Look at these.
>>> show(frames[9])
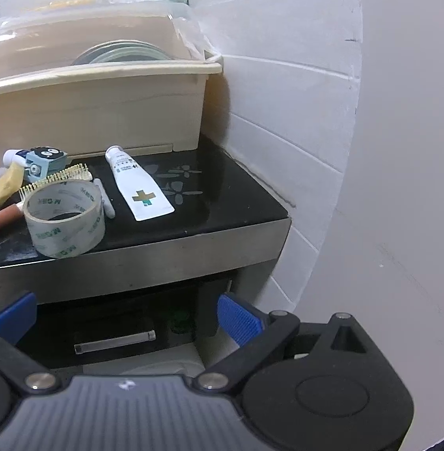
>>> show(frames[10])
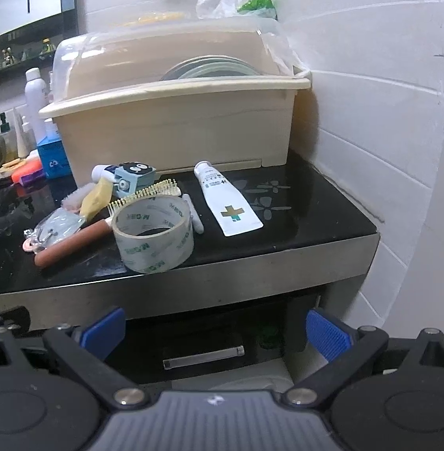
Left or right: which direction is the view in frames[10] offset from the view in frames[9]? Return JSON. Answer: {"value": "left"}
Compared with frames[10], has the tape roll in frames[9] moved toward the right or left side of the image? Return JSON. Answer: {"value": "left"}
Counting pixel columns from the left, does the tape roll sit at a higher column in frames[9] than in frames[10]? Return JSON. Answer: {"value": "no"}
